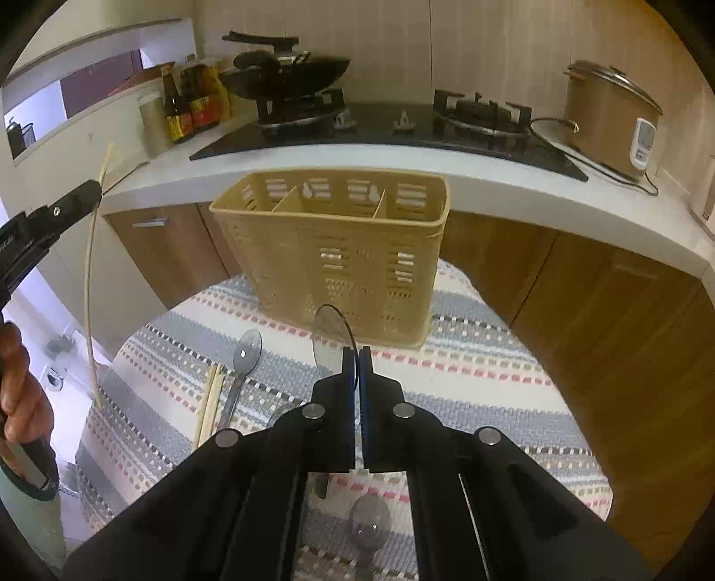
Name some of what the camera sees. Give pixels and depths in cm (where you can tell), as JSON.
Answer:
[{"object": "basket", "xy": [349, 250], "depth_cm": 18.5}, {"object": "clear spoon", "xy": [244, 362]}, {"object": "striped mat", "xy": [469, 371], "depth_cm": 23.6}]

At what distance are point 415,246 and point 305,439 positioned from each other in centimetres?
13.4

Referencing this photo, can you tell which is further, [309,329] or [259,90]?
[259,90]

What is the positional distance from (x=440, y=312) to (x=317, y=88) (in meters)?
0.531

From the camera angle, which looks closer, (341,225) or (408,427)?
(408,427)

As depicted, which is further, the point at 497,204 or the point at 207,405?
the point at 497,204

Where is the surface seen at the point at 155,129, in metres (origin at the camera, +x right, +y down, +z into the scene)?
(-0.542, -0.435, 0.496)

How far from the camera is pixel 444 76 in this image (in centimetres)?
60.2

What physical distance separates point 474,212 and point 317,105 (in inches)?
17.77

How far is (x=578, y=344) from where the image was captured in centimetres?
47.7

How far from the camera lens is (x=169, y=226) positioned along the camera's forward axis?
480 millimetres

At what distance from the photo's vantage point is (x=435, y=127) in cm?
42.1

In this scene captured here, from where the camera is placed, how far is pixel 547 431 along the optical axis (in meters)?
0.182

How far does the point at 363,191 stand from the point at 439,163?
5.93 inches

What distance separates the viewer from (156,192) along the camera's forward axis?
398mm

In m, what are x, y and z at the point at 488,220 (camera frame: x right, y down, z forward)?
(0.180, -0.097, 0.337)

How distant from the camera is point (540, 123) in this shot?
1.816 ft

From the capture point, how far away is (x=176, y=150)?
0.558 metres
